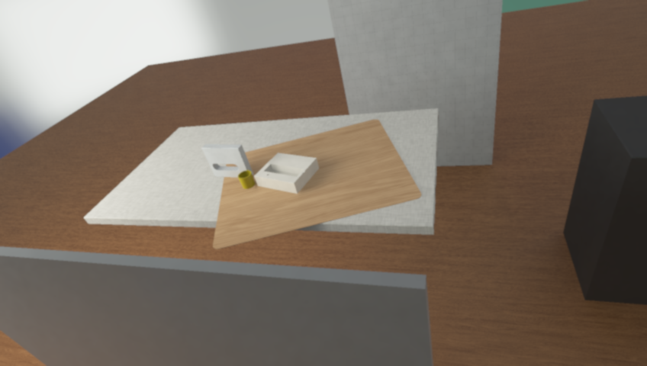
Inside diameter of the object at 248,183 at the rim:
36 mm
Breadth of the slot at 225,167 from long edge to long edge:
26 mm
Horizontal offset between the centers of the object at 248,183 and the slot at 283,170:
117 mm
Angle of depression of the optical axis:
36°
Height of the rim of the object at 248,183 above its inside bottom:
34 mm
